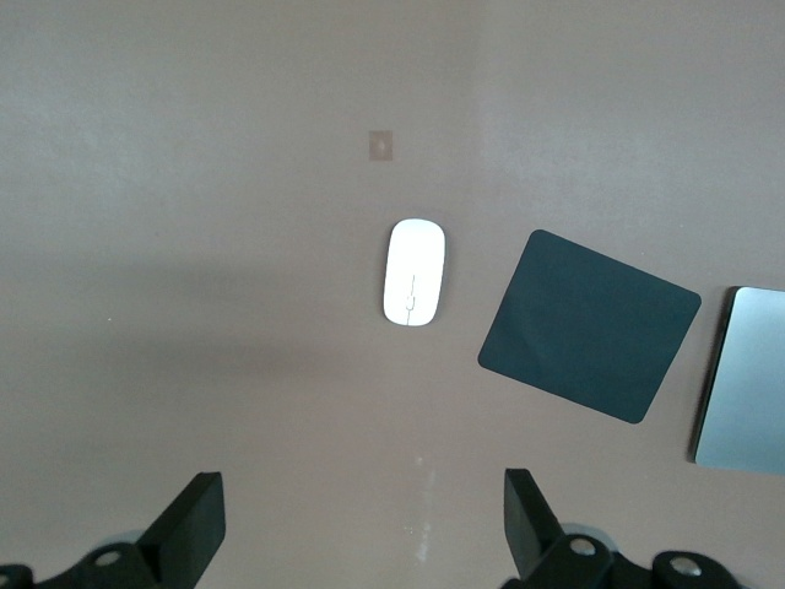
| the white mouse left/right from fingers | right by 2.9 cm |
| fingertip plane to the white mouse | 33.3 cm |
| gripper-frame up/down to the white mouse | up by 7.6 cm |
